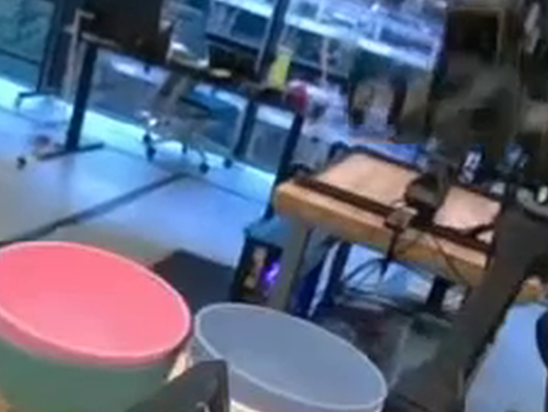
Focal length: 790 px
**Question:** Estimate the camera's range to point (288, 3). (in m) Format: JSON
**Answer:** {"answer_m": 5.087}

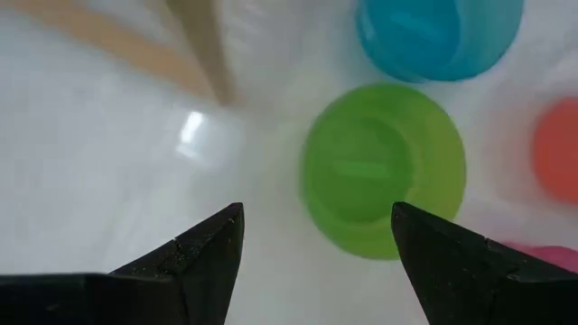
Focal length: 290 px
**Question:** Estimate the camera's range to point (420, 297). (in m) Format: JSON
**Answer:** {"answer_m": 0.088}

